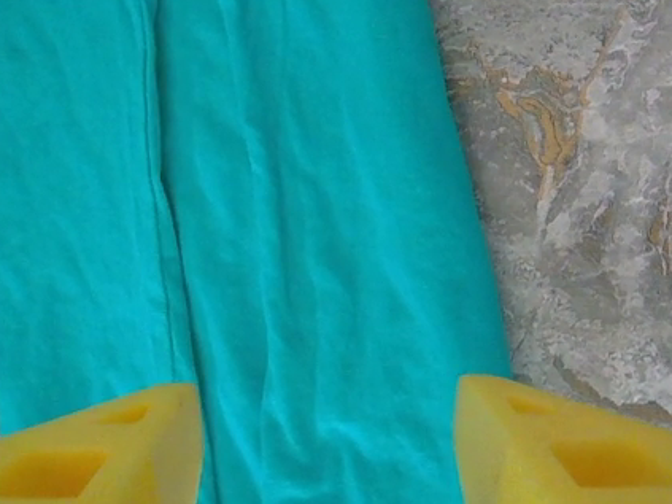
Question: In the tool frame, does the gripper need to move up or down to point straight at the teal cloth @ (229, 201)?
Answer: Shift down.

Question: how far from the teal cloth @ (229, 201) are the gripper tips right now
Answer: I estimate 0.141 m.

